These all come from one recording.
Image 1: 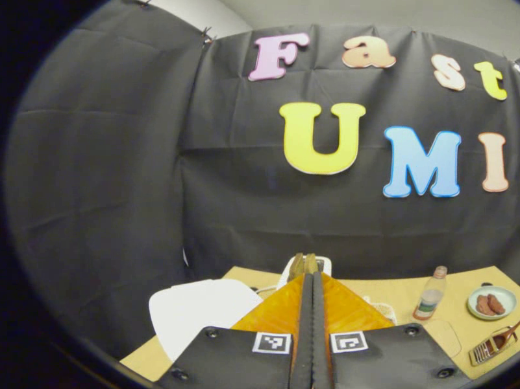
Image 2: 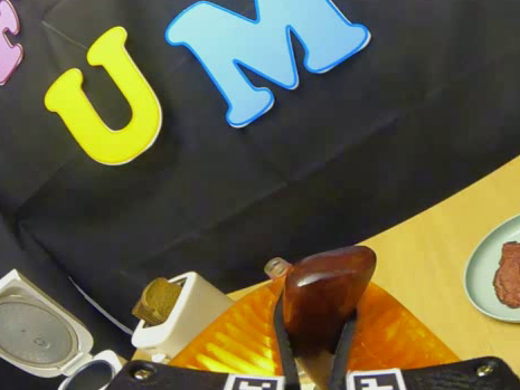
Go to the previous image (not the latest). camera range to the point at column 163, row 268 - 890 millimetres
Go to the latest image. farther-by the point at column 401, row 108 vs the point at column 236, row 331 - 542 millimetres
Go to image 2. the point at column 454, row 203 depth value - 601 millimetres
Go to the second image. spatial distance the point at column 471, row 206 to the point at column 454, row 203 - 43 millimetres
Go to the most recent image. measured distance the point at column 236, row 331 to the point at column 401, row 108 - 658 millimetres
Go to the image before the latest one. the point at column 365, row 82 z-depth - 667 millimetres
